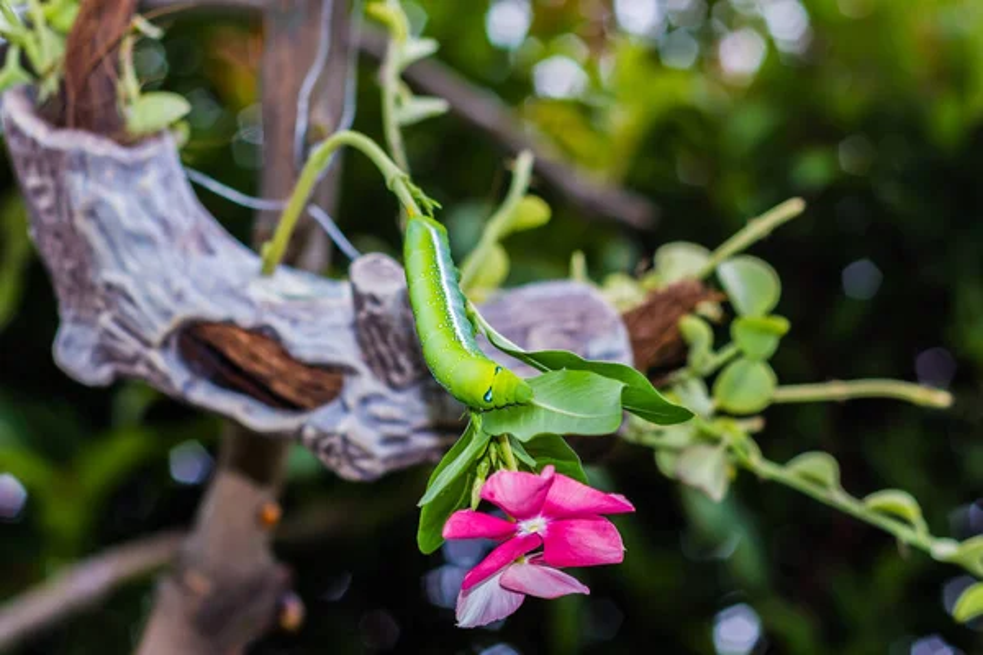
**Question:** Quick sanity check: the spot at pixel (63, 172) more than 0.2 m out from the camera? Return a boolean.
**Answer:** True

